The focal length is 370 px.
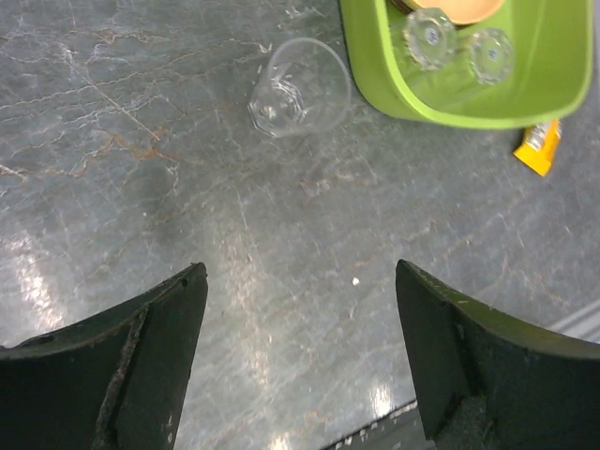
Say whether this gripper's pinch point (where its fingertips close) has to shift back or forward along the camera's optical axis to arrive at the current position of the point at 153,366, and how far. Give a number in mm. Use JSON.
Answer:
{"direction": "back", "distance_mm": 51}

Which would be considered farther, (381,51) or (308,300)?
(308,300)

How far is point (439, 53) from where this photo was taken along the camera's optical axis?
299mm

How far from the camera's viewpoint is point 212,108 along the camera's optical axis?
293 millimetres

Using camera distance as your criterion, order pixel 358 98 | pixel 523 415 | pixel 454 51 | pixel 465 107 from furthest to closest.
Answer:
pixel 465 107 > pixel 358 98 > pixel 454 51 > pixel 523 415

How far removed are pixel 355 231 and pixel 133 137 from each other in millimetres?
208

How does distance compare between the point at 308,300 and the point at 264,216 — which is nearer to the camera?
the point at 264,216

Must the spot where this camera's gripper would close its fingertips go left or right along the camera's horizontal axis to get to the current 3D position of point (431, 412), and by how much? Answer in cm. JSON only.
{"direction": "right", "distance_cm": 4.0}

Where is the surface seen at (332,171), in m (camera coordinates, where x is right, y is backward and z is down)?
(0.025, -0.343, -0.051)

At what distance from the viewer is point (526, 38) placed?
1.387ft

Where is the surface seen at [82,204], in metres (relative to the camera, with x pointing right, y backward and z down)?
(-0.157, -0.257, -0.015)

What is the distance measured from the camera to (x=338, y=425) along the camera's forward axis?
358 millimetres

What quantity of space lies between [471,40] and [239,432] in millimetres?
399

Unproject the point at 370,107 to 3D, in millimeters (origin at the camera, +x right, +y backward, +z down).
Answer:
(63, -359, -116)

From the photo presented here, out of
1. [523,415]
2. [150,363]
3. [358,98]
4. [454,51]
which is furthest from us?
[358,98]

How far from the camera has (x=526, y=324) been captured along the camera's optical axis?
8.7 cm

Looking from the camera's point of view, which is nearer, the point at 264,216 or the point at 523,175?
the point at 264,216

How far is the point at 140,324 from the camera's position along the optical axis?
91 mm

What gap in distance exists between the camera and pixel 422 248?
0.395 meters

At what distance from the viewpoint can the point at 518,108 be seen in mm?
408

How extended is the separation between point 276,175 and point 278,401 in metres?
0.202

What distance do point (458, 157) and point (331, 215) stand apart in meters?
0.178

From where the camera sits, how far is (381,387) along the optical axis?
1.242 feet

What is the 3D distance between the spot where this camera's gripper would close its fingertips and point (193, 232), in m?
0.166

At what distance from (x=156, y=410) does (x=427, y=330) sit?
8.1cm

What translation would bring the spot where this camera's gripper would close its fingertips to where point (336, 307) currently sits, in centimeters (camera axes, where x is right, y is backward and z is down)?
(3.1, -20.2, 5.9)

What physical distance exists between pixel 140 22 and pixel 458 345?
0.980ft
